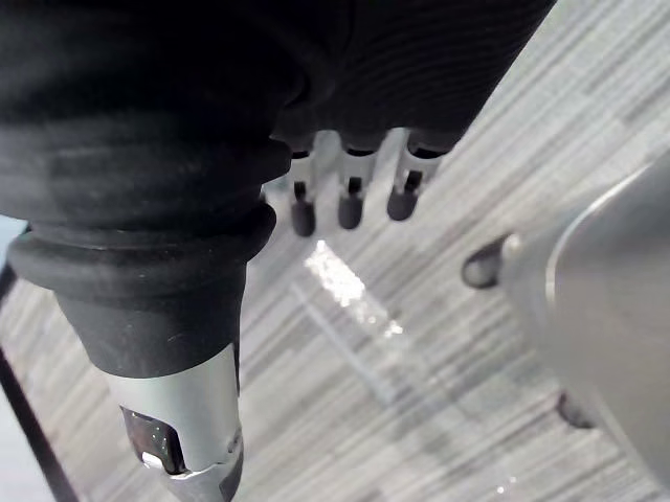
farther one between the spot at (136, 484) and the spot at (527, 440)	spot at (136, 484)
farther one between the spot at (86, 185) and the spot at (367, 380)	spot at (367, 380)
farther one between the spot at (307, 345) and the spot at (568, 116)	spot at (307, 345)
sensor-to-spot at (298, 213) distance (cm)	15
